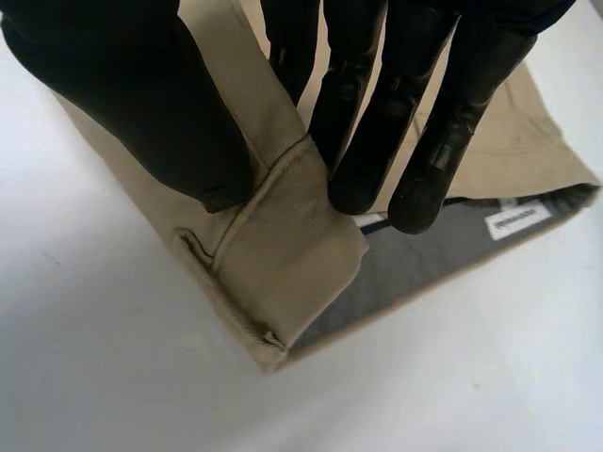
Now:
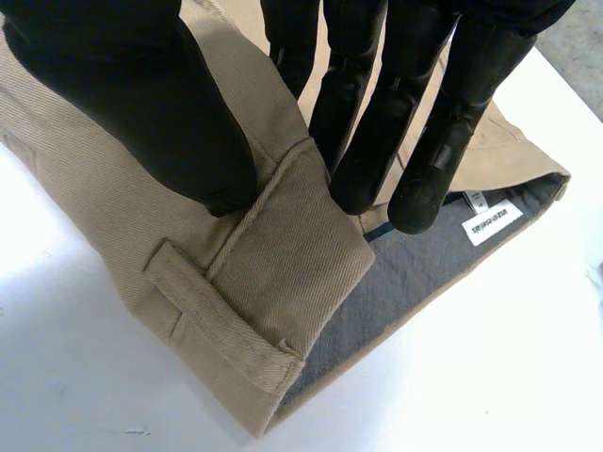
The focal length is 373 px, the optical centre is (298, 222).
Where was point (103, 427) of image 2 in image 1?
[163, 339]
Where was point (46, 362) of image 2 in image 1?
[127, 286]
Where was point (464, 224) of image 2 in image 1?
[486, 218]
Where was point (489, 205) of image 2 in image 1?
[518, 203]
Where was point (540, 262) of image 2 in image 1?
[560, 263]
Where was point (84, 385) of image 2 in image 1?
[152, 307]
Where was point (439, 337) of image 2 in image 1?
[443, 316]
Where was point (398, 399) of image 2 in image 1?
[396, 360]
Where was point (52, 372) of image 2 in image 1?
[130, 294]
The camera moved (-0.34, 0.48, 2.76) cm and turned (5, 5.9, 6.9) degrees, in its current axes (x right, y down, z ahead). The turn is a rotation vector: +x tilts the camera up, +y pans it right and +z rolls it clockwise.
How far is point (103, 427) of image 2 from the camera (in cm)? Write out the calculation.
In image 1: (163, 339)
Lens distortion: small
With the camera's turn undone = (163, 339) rotated by (-5, -5.9, -6.9) degrees = (131, 401)
Disparity in x = 131 - 103 = 28 px
Pixels from centre = 131 - 298 = -167 px
Depth = (focal length * move right - pixels from centre * move ahead) / disparity = (373 * (-0.34) - (-167) * 2.76) / 28 = (-126.82 - (-460.92)) / 28 = 334.1 / 28 = 11.9 cm
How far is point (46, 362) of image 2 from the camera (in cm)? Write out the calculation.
In image 1: (127, 286)
Lens distortion: small
With the camera's turn undone = (127, 286) rotated by (-5, -5.9, -6.9) degrees = (85, 349)
Disparity in x = 85 - 46 = 39 px
Pixels from centre = 85 - 298 = -213 px
Depth = (focal length * move right - pixels from centre * move ahead) / disparity = (373 * (-0.34) - (-213) * 2.76) / 39 = (-126.82 - (-587.88)) / 39 = 461.06 / 39 = 11.8 cm
